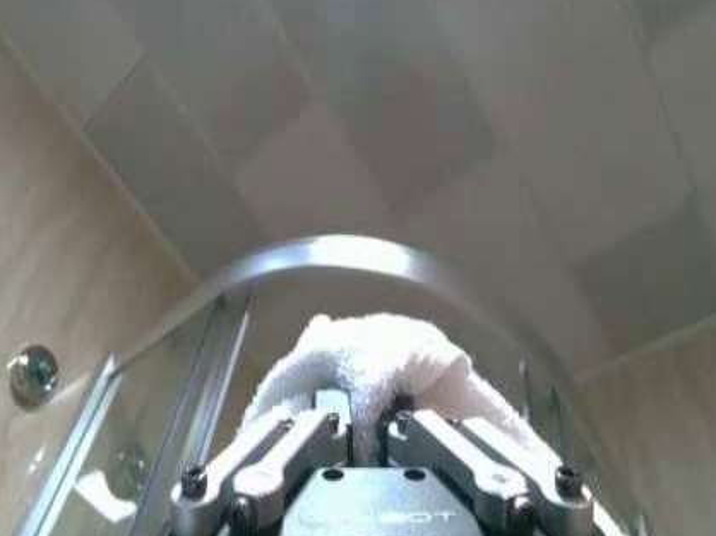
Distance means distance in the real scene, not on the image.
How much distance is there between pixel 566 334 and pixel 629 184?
0.372m

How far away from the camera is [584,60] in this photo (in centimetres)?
117.9

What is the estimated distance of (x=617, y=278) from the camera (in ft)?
4.683

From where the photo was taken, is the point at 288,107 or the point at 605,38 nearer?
the point at 605,38

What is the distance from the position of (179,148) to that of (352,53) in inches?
20.29

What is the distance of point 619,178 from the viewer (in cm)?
129.7

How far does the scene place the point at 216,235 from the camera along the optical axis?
1.557 m

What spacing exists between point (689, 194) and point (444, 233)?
1.828ft

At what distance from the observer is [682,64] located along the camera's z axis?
1155 mm

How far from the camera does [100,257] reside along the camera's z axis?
141.2 centimetres

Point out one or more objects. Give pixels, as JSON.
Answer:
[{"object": "towel", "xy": [362, 360]}]

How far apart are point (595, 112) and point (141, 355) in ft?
3.593

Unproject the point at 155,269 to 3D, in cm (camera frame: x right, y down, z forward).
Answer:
(-57.4, 0.2, 154.7)

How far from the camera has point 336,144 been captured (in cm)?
136.5

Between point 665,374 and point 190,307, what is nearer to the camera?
point 190,307

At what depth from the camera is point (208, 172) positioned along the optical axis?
4.794 ft

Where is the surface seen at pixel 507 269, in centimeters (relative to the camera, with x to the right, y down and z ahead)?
(38.7, 0.0, 146.3)
